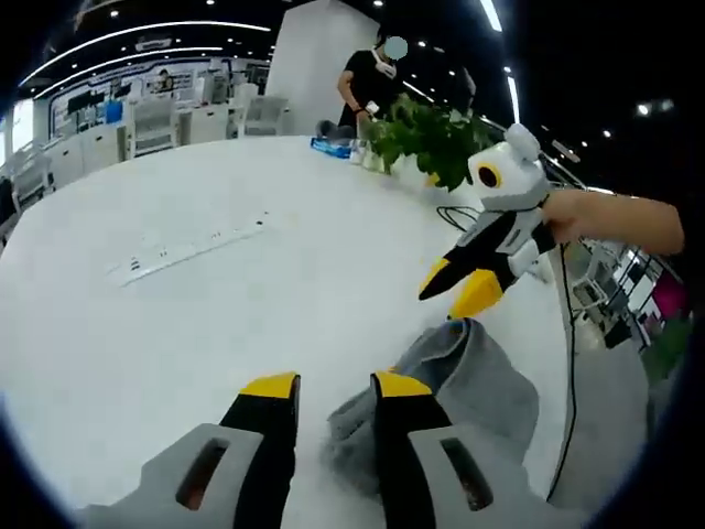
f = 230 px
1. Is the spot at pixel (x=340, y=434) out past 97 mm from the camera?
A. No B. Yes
B
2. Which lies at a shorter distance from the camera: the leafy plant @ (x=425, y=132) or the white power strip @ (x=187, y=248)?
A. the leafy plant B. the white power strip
B
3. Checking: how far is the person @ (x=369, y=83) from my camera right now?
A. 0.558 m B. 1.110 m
B
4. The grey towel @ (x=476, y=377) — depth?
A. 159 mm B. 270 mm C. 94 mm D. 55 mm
A
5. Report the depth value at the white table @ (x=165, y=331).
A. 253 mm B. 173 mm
B
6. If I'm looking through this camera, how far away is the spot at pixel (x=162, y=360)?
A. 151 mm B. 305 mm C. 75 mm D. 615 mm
A
